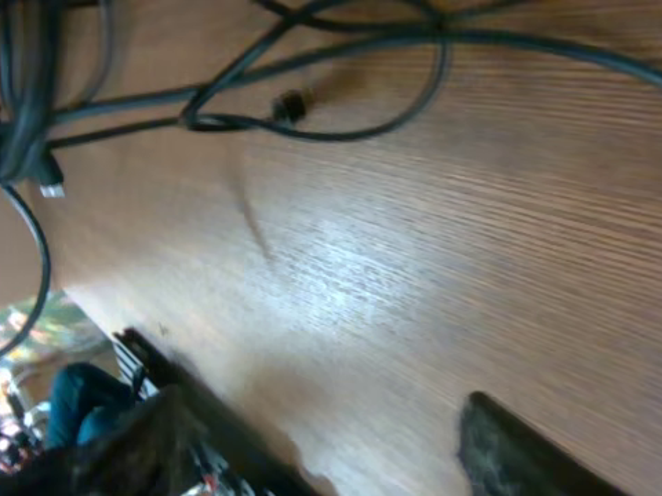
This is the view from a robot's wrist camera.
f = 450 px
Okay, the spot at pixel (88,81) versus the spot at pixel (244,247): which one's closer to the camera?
The spot at pixel (244,247)
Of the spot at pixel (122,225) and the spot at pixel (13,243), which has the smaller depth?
The spot at pixel (122,225)
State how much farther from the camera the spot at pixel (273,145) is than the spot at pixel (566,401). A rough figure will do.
8 cm
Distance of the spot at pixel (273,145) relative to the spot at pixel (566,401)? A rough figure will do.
19 cm
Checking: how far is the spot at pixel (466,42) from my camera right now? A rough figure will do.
16 cm
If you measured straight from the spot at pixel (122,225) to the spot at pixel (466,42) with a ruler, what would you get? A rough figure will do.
42 cm
